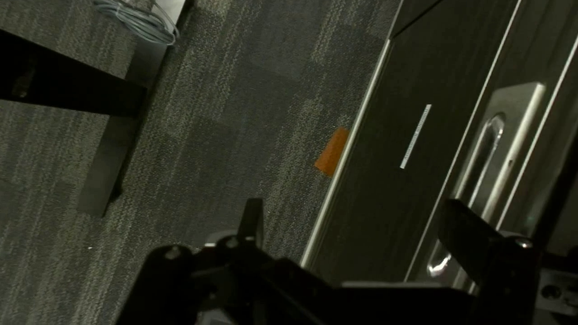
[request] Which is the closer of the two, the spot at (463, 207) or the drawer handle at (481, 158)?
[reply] Of the spot at (463, 207) and the drawer handle at (481, 158), nearest the camera position is the spot at (463, 207).
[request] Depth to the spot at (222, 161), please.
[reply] The range from the camera to the spot at (222, 161) is 0.929 m.
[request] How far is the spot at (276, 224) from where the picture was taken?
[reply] The spot at (276, 224) is at a depth of 0.960 m.
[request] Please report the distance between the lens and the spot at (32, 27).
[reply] The spot at (32, 27) sits 0.858 m from the camera.
